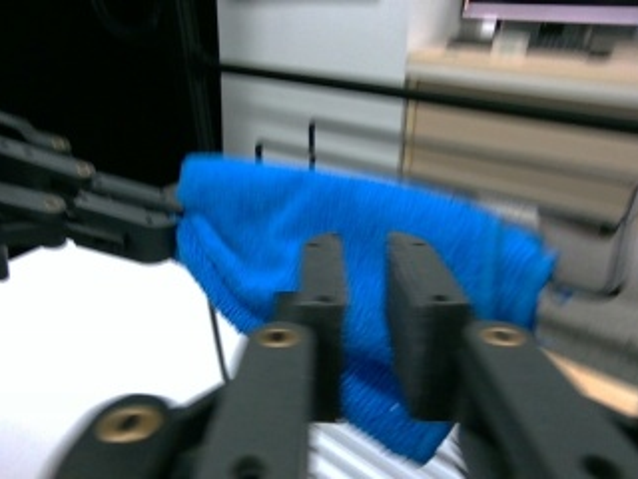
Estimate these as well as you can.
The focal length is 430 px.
The blue cloth located at 242,210 — depth? 0.6ft
Find the distance between the can located at 511,352 and the camera. I can't tell, because I don't see any can.
Range to the surface at 539,144? 4.2ft
From where this photo was taken, how far away is the surface at 310,334? 0.2ft
